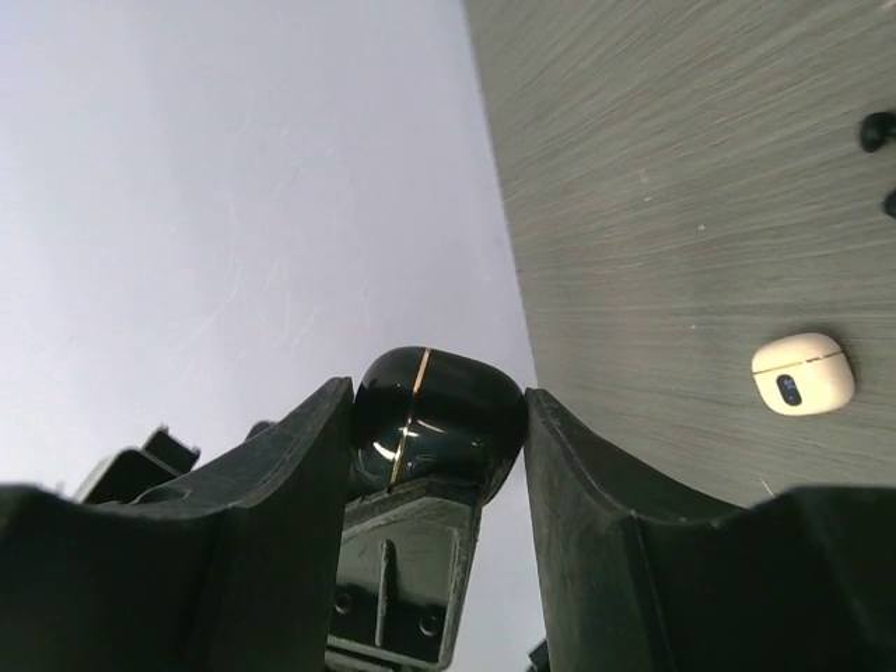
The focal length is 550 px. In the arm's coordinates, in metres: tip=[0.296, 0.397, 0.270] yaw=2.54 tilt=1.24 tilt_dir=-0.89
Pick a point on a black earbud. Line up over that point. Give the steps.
Black earbud: at (872, 129)
Spot straight below the gripper: right of the picture
Gap right in the picture ≈ -0.074 m
Gap up in the picture ≈ 0.038 m
Picture right, in the arm's axes = (cos(yaw), sin(yaw)) = (cos(2.54), sin(2.54)) = (-0.824, 0.566)
Picture up, in the arm's axes = (-sin(yaw), cos(yaw)) = (-0.566, -0.824)
Move = gap right * picture right + gap up * picture up = -0.074 * (-0.824, 0.566) + 0.038 * (-0.566, -0.824) = (0.039, -0.073) m
New position = tip + move = (0.296, 0.397) + (0.039, -0.073) = (0.335, 0.324) m
Distance to move = sqrt(0.039^2 + (-0.073)^2) = 0.083 m
Lined up before the move (within 0.02 m)? 0.083 >= 0.02, so no
